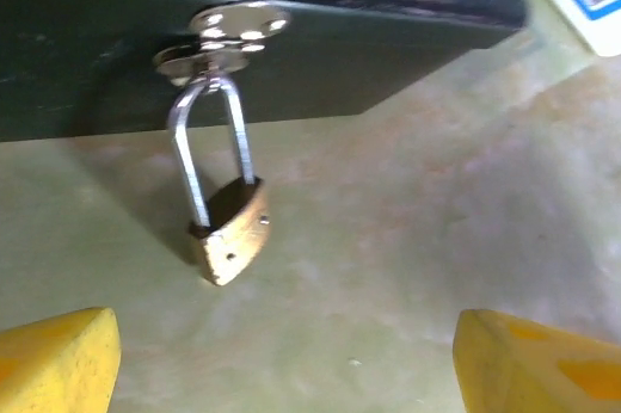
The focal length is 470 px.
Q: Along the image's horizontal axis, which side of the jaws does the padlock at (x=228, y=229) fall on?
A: left
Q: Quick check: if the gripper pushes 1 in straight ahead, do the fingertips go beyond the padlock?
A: no
